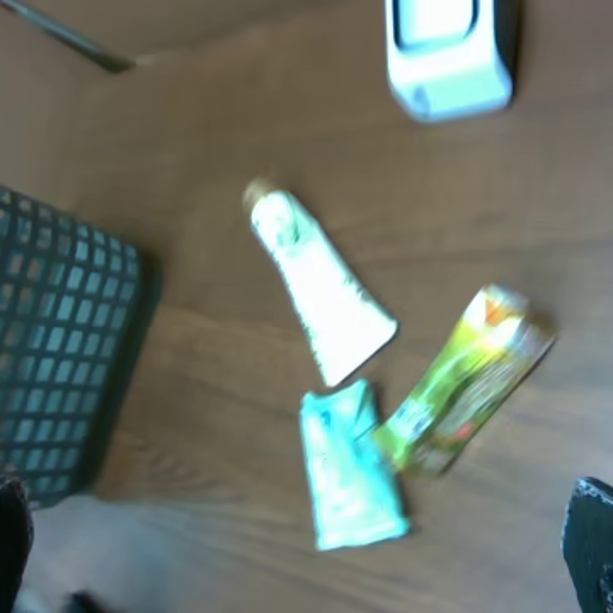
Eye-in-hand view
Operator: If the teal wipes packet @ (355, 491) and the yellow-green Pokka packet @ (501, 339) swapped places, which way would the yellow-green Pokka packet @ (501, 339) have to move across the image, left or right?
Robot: Left.
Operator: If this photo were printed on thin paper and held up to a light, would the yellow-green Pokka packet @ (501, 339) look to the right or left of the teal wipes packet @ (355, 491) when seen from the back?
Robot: Left.
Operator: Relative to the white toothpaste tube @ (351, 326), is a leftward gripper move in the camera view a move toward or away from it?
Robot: Away from.
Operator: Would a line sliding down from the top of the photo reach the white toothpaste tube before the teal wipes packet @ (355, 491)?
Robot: Yes.
